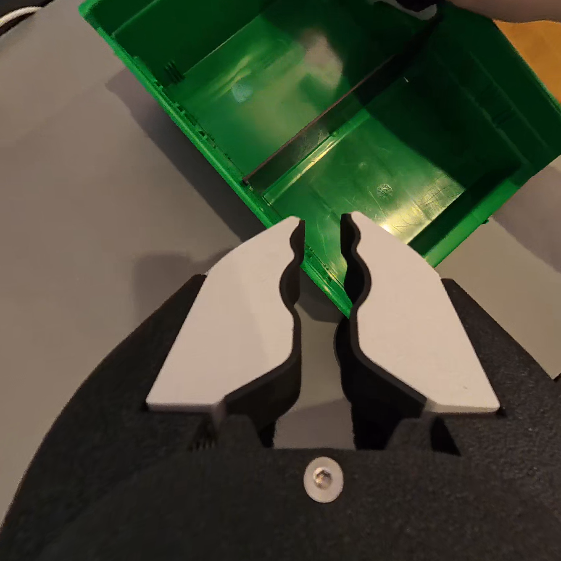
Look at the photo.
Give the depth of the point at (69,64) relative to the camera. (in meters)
0.318 m
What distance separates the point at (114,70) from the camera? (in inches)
12.4 in
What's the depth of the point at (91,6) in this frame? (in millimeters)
213 mm
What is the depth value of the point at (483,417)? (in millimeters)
60 mm
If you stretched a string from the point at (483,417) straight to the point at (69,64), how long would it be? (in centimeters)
40.8 cm
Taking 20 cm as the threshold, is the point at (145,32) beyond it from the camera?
Yes
